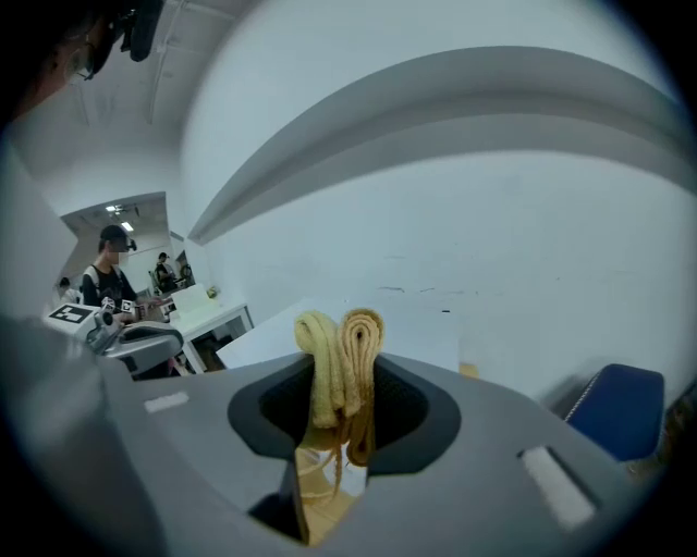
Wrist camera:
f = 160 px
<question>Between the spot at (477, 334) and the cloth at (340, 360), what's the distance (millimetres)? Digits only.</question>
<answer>485</answer>
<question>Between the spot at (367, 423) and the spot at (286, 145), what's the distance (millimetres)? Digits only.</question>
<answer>661</answer>
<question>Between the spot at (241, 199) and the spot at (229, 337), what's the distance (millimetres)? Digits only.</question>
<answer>2041</answer>
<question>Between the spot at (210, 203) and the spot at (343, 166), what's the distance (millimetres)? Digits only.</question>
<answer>861</answer>
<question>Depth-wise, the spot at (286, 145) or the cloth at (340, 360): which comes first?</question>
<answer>cloth at (340, 360)</answer>
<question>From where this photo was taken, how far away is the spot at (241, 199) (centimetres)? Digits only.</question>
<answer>84.4</answer>
